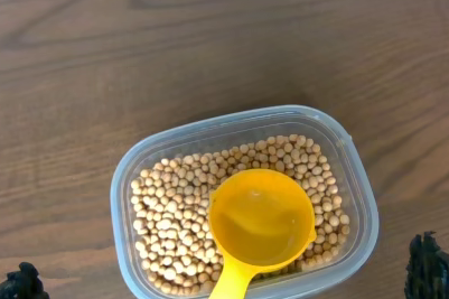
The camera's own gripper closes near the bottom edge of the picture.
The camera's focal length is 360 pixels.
need to line the fingers up with the yellow scoop at (262,218), which way, left or right? Answer in JSON. Answer: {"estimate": "right"}
how far do the fingers have to go forward to get to the bowl at (217,133)
In inches, please. A rough figure will do. Answer in JSON. Answer: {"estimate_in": 6}
What forward advance puts the fingertips level with the yellow scoop at (262,218), in inches? A rough figure will do. Answer in JSON. Answer: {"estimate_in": 5}
